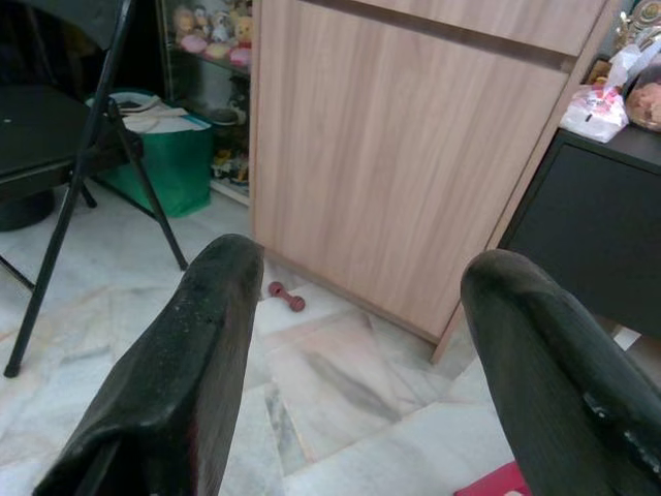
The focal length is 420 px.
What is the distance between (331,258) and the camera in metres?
1.01

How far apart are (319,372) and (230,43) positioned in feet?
3.16

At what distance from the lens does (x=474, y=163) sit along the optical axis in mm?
713

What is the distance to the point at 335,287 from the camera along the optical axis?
105.9 centimetres

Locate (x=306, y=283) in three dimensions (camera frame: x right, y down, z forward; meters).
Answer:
(-0.070, 0.101, 1.147)

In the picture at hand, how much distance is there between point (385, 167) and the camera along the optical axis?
2.644 ft

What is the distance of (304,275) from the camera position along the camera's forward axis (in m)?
1.12

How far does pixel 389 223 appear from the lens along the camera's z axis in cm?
86.8

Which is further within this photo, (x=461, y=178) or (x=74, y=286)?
(x=74, y=286)

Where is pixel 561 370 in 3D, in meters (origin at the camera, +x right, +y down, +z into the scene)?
(0.035, 0.019, 0.063)

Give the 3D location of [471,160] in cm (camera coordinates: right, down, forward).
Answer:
(24.0, -14.7, 71.3)

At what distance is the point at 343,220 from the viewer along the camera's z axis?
3.046ft

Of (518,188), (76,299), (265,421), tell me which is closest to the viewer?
(518,188)

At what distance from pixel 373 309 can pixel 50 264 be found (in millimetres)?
692

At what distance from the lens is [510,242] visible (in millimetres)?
924

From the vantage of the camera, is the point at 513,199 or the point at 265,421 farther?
the point at 265,421

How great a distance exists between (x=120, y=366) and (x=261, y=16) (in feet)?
2.79

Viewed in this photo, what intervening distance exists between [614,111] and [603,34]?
9.37 inches

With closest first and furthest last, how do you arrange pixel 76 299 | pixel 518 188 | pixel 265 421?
pixel 518 188, pixel 265 421, pixel 76 299

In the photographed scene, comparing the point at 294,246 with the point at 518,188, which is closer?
the point at 518,188

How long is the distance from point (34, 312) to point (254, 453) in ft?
1.67

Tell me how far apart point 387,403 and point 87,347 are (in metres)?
0.67

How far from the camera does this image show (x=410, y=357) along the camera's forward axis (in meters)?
1.02
